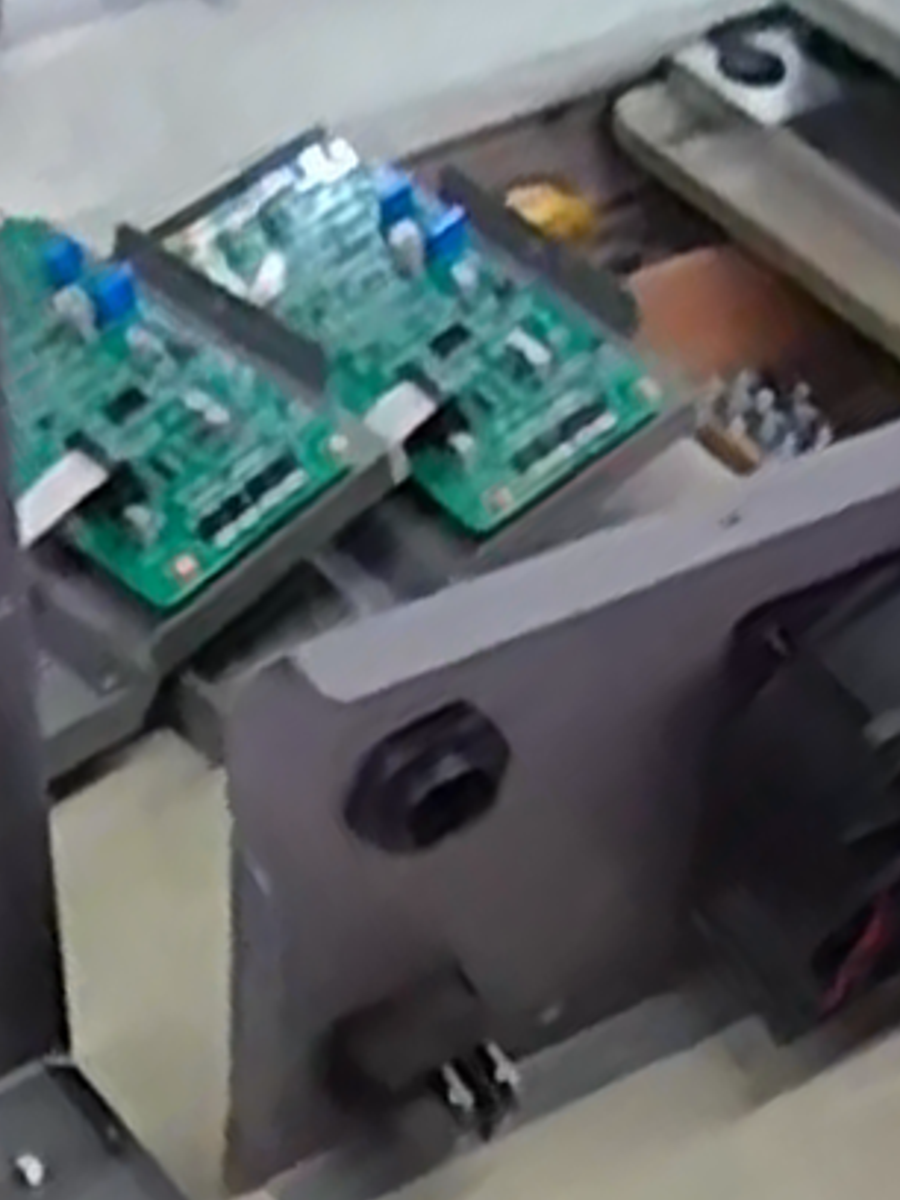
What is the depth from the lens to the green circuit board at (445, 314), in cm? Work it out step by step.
Edge pixels: (260, 161), (586, 474)
Physical size parallel to the image plane ≈ 11.8 cm
Size in pixels = √((586 − 260)² + (474 − 161)²) = 452 px
Focal length ≈ 2220 px
Depth = focal length × physical size / size in pixels = 2220 × 11.8 / 452 = 58.0 cm
